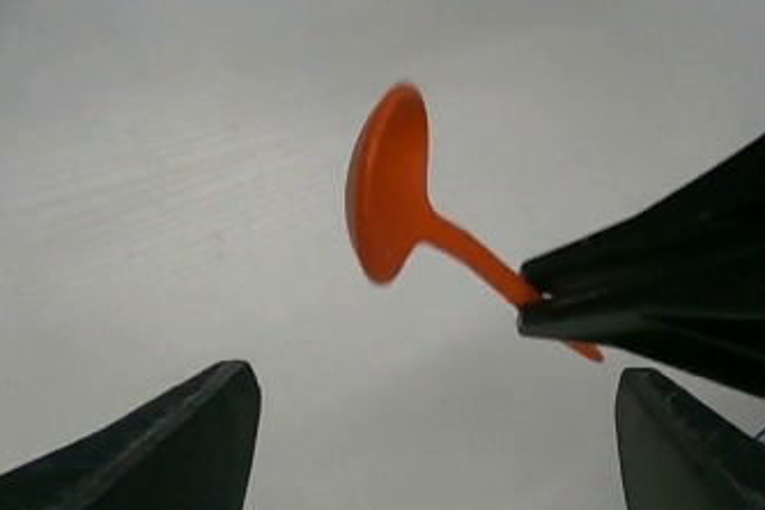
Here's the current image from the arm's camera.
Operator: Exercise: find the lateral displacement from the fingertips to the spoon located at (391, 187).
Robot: 11 mm left
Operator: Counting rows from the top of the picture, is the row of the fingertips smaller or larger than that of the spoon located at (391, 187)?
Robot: larger
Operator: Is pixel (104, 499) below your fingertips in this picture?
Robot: yes
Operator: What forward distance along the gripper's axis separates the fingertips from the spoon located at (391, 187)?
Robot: 50 mm
